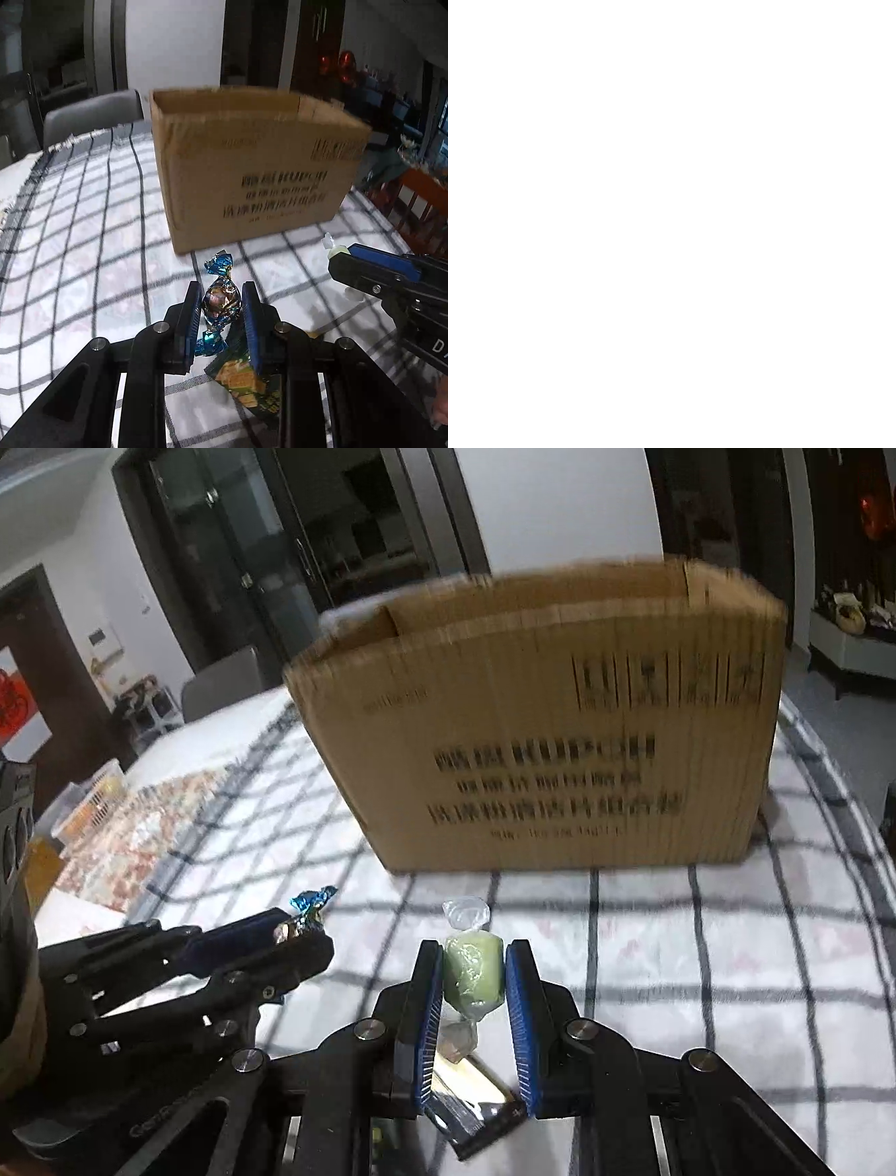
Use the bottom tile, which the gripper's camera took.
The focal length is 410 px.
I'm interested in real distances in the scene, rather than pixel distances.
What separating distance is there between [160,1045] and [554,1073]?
0.103 meters

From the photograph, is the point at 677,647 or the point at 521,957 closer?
the point at 521,957

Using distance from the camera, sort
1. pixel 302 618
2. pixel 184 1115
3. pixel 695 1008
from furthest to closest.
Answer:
pixel 302 618 > pixel 695 1008 > pixel 184 1115

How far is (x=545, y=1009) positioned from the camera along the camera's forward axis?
0.274 feet

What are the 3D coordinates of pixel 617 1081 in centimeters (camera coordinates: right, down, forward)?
(3.0, 4.8, 5.7)

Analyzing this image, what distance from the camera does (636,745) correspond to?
0.164 meters

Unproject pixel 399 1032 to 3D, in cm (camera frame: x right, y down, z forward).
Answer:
(-1.1, 4.7, 7.8)

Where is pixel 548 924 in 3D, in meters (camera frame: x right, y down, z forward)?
(0.056, 0.063, 0.215)

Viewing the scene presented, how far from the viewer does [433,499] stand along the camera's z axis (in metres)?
1.162

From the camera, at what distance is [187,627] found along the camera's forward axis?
5.407 feet

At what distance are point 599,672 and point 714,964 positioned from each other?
15.2cm

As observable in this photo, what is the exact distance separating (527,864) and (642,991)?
10.0 cm

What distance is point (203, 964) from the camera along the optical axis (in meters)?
0.137

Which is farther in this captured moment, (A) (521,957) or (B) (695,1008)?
(B) (695,1008)

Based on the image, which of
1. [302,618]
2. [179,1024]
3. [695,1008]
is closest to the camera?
[179,1024]

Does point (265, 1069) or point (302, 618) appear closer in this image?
point (265, 1069)

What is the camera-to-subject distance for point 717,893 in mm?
190

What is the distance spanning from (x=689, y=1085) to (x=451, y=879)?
0.212m

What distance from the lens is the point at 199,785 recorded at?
564 millimetres

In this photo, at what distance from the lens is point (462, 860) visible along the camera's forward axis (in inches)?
9.81

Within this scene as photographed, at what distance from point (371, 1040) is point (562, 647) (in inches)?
5.64

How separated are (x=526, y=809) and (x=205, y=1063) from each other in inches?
7.03

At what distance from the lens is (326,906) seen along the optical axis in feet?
0.911
